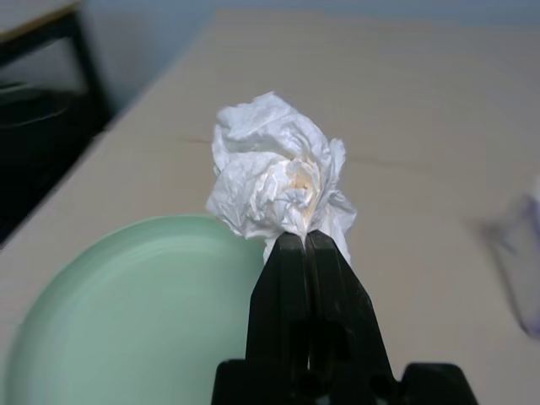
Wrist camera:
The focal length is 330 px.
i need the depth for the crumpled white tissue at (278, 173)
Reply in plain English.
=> It's 11.9 cm away.
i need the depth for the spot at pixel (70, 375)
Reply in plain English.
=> It's 20.4 cm away.
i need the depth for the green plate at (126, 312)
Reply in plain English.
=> It's 23.7 cm away.
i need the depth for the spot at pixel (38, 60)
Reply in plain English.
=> It's 134.3 cm away.
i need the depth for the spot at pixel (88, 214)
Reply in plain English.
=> It's 32.1 cm away.
